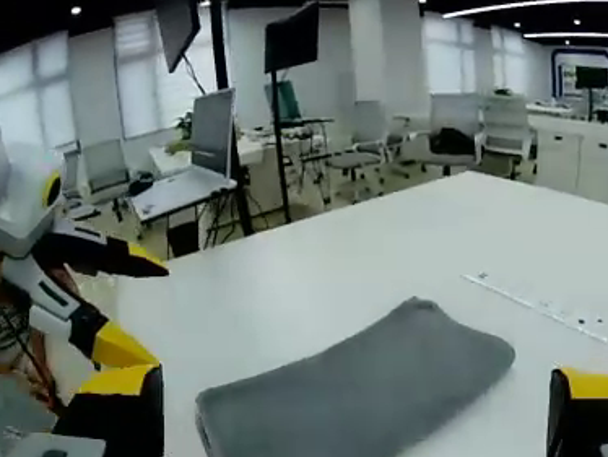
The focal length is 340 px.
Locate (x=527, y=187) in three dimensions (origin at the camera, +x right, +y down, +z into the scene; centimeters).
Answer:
(71.1, -13.0, 93.0)

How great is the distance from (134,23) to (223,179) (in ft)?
14.782

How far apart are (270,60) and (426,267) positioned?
1.890m

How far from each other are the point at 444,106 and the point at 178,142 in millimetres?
2383

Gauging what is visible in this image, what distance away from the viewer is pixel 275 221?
309.5cm

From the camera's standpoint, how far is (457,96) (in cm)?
262.6

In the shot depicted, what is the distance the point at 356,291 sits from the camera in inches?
22.27

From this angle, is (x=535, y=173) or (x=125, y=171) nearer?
(x=535, y=173)

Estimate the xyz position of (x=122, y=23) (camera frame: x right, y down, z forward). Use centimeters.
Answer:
(-261.7, -277.4, 367.2)

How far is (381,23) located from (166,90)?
301.8 centimetres

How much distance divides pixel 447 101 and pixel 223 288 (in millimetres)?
2770

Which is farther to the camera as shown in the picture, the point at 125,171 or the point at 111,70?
the point at 111,70

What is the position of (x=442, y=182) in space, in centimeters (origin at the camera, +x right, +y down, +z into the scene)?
(45.9, -15.2, 107.0)

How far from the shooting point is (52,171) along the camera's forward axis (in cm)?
20.4

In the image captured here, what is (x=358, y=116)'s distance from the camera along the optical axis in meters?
3.582

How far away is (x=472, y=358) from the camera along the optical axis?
1.202ft

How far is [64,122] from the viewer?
3745mm

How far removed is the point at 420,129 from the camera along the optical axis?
3473 millimetres

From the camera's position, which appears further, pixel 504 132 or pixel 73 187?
pixel 73 187

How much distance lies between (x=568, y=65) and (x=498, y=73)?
1.780m

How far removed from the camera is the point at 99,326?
19.8 cm

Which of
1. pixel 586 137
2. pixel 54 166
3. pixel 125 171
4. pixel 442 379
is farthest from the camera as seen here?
pixel 125 171

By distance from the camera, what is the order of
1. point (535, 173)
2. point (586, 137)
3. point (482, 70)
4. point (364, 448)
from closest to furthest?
point (364, 448) → point (586, 137) → point (535, 173) → point (482, 70)
